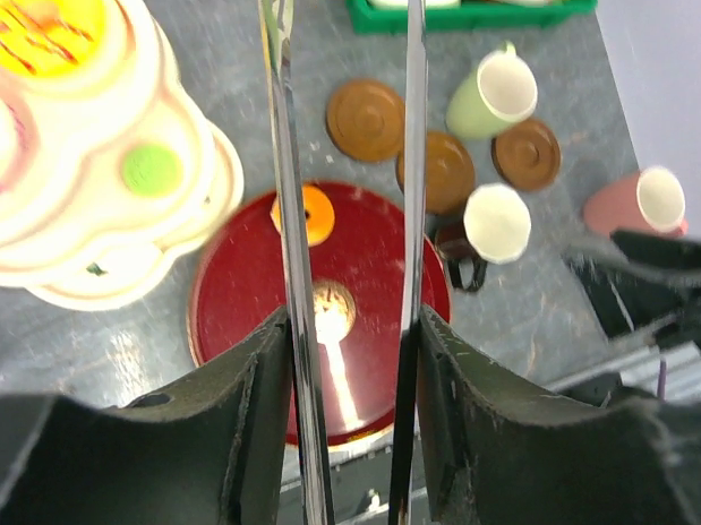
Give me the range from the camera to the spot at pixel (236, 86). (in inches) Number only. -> 20.6
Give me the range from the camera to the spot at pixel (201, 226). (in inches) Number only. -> 19.0
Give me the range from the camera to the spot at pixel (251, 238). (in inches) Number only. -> 19.9
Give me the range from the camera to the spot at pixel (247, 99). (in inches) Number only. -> 20.7
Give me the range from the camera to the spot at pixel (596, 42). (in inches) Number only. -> 27.4
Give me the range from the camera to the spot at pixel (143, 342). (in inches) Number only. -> 18.4
